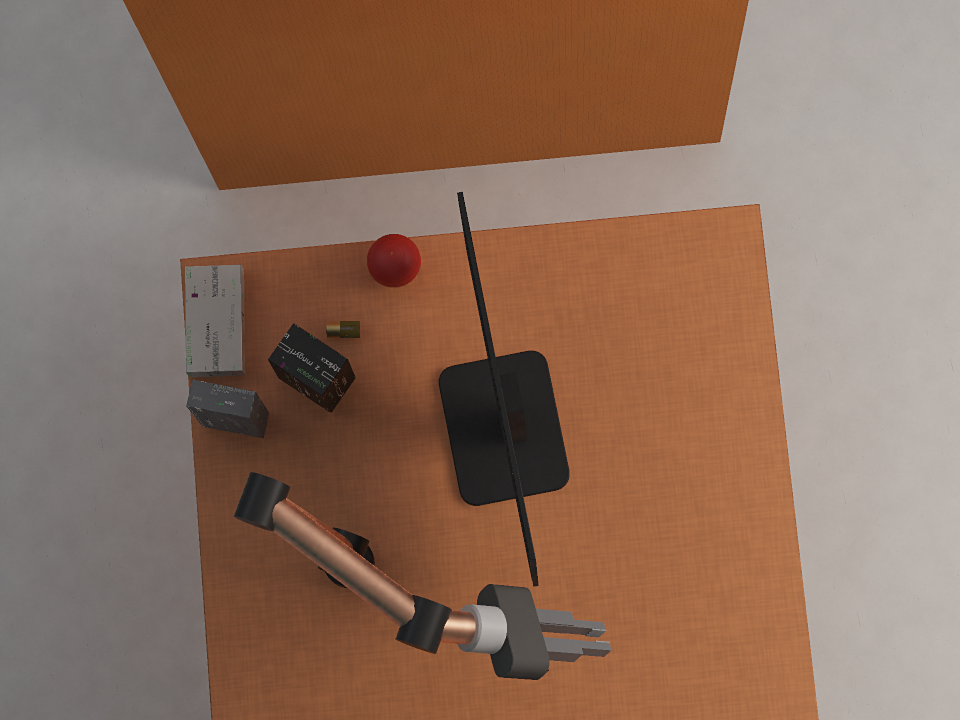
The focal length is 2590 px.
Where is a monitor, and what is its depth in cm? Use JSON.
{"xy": [484, 427], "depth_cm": 394.5}
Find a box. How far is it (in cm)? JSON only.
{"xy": [312, 368], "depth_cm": 383.2}
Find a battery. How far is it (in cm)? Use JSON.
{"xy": [343, 329], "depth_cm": 396.6}
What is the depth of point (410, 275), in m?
3.95
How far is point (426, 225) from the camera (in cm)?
473.4
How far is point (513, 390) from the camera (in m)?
3.68
